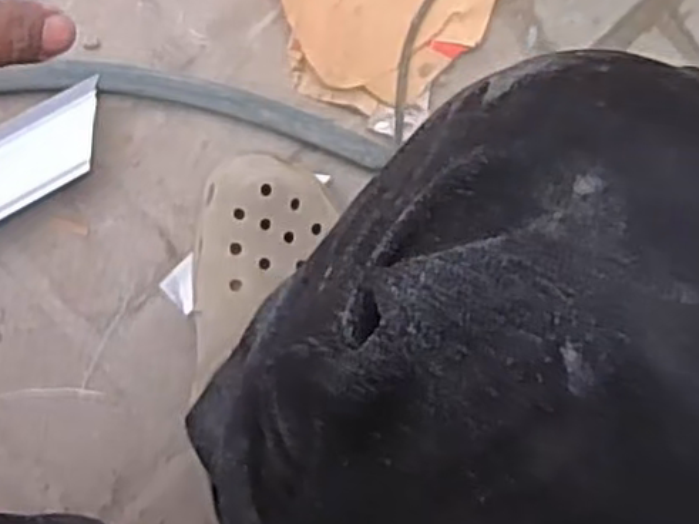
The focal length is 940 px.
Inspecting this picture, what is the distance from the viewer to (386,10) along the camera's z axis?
737 millimetres

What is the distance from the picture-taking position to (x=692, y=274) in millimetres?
276

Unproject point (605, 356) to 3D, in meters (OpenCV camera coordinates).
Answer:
(0.075, 0.028, 0.289)

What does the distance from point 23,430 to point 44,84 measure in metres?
0.259

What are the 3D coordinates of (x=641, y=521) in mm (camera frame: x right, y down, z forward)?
(96, 87, 329)

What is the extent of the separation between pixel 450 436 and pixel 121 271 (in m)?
0.432

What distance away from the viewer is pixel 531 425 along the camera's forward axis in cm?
31.1

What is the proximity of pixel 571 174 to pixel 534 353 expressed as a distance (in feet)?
0.183

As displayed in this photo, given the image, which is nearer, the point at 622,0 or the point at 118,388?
the point at 118,388

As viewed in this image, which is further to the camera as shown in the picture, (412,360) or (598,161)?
(412,360)

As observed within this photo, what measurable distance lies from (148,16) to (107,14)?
1.22 inches

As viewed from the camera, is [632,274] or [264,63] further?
[264,63]

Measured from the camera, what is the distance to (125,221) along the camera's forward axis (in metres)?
0.698

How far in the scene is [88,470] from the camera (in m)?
0.706

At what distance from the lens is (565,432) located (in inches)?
12.08

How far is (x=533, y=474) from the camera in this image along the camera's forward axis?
320 mm

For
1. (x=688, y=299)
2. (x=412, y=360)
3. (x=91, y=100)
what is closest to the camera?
(x=688, y=299)

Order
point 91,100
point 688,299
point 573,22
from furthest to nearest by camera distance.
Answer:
1. point 573,22
2. point 91,100
3. point 688,299

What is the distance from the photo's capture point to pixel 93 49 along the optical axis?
687mm

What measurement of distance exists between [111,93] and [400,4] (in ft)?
0.773

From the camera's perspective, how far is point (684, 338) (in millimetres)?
282

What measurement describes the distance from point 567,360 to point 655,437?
0.126ft

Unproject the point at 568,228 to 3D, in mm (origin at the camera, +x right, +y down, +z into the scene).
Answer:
(63, -10, 284)
